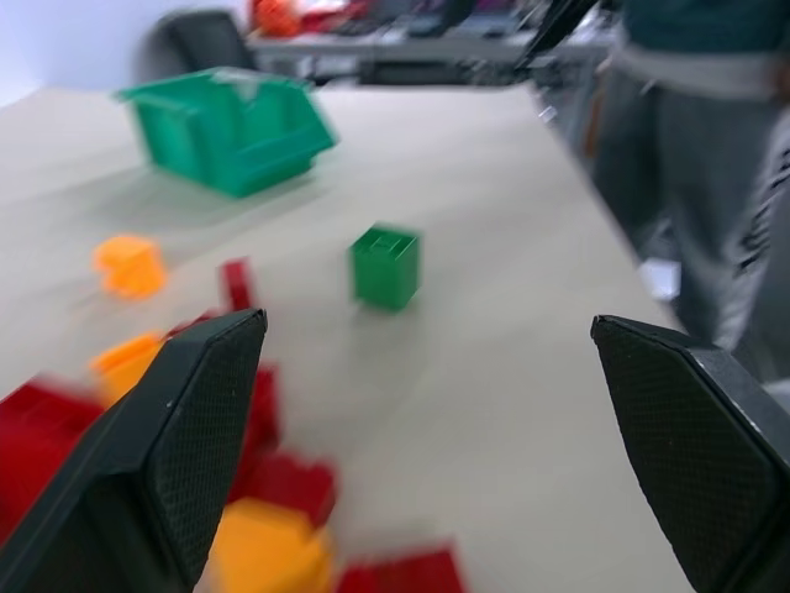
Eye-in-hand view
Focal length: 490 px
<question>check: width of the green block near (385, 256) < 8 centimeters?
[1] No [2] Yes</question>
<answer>2</answer>
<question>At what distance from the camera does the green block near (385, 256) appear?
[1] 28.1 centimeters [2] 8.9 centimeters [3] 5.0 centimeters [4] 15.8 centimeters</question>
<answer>1</answer>
